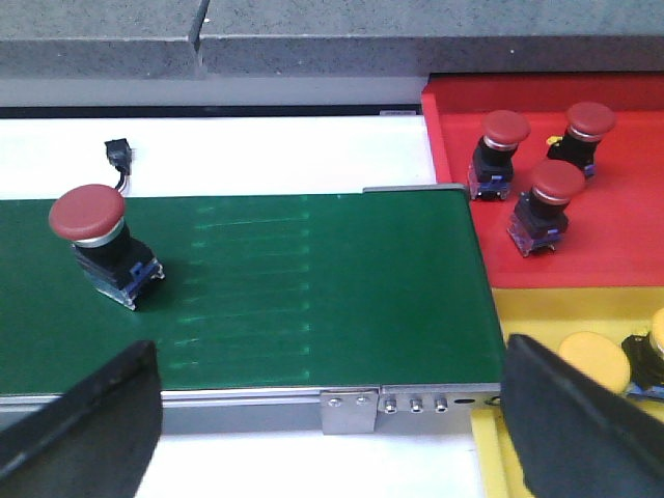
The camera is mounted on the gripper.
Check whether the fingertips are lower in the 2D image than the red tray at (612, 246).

Yes.

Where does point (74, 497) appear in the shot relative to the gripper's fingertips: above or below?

Below.

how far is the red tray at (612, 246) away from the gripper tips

384 millimetres.

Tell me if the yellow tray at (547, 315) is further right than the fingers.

Yes.

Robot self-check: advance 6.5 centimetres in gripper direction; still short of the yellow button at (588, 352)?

Yes.

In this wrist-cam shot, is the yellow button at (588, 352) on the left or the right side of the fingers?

Right.

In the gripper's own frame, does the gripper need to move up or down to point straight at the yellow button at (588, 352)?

Down.

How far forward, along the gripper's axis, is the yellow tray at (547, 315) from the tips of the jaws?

240 millimetres.

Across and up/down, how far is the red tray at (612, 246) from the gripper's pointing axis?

Right: 228 millimetres and down: 85 millimetres.

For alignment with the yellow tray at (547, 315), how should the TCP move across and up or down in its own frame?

Right: 157 millimetres and down: 117 millimetres.

